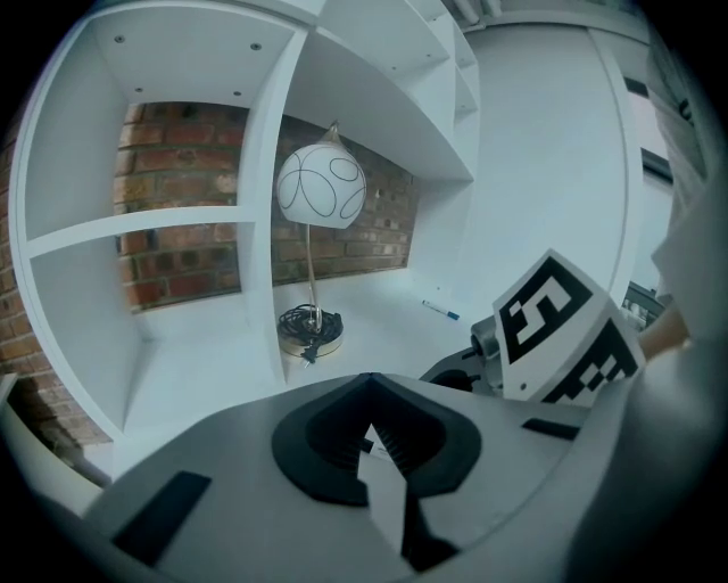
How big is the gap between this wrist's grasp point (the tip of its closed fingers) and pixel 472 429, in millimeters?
73

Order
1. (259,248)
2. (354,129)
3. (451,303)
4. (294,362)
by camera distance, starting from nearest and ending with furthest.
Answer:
(259,248) < (294,362) < (354,129) < (451,303)

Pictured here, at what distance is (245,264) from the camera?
0.233 m

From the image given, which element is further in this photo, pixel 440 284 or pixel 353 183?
pixel 440 284

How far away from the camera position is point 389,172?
62.9 centimetres

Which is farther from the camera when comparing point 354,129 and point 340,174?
point 354,129

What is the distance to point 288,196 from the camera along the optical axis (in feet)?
0.629

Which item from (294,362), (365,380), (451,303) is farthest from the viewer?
(451,303)

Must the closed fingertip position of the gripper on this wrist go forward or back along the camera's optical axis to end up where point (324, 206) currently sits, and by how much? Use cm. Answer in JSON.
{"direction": "forward", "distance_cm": 8.8}

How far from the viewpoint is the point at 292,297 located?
44.8 centimetres

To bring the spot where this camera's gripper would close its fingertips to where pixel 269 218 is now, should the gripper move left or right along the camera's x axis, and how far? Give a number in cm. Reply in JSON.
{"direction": "left", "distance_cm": 10.7}

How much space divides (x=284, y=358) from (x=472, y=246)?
71.9 cm

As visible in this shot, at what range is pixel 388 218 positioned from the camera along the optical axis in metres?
0.720

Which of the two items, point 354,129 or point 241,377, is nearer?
point 241,377

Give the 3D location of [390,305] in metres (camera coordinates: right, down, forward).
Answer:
(0.085, 0.060, 0.584)

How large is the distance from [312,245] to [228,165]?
318 mm

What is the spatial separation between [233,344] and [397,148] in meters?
0.661

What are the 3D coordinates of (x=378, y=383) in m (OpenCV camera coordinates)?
(0.007, 0.055, 0.093)

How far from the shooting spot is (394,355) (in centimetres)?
34.9

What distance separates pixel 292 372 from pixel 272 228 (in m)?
0.366

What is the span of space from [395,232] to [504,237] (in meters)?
0.463

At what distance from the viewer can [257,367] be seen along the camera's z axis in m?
0.254

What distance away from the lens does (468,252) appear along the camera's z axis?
0.624 m

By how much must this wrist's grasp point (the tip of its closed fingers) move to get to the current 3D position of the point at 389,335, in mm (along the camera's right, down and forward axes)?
(51, 64, 308)

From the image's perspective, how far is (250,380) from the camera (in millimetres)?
226

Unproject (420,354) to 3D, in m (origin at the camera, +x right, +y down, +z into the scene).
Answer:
(0.122, 0.149, 0.361)

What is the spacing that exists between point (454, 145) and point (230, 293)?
2.365 ft
